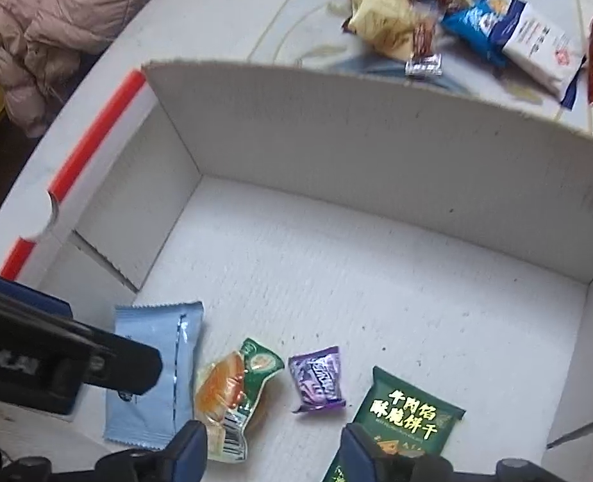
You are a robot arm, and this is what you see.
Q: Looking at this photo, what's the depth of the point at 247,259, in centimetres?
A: That's 30.4 cm.
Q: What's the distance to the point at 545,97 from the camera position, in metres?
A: 0.328 m from the camera.
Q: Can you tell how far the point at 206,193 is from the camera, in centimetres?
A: It's 33.9 cm away.
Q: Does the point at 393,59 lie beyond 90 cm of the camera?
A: no
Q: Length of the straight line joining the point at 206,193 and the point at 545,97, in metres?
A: It comes to 0.272 m.
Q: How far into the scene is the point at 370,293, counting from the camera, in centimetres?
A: That's 27.4 cm.
